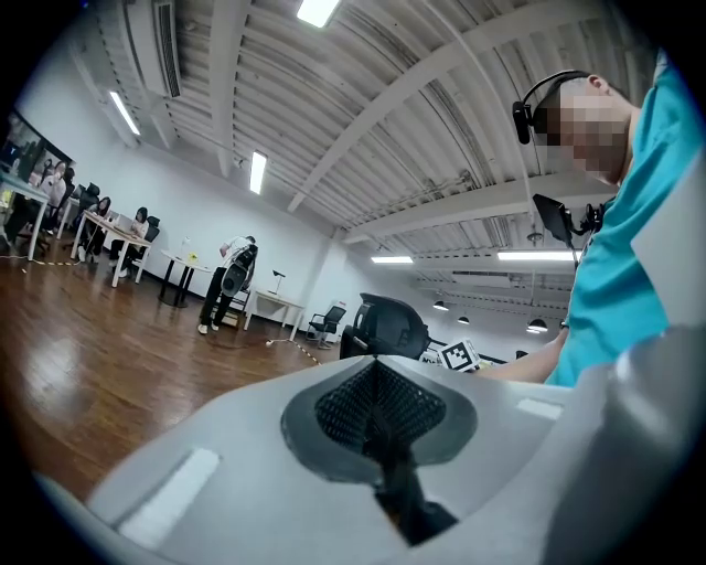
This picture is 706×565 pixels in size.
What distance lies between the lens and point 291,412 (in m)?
0.054

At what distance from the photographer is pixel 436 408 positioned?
0.194 ft

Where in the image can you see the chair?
[385,326]

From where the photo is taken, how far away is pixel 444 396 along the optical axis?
0.059 meters
